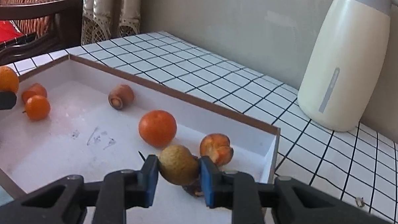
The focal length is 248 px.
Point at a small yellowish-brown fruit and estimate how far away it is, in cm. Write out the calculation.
Position in the image: (178, 165)
Edge pixels: (177, 144), (180, 186)
Span in pixels = √((180 − 177)² + (186 − 144)²) = 42 px
True span ≈ 2.4 cm
Depth = focal length × true span / span in pixels = 248 × 2.4 / 42 = 14.2 cm
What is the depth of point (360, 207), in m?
0.22
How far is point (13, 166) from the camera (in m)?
0.22
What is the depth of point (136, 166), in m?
0.25
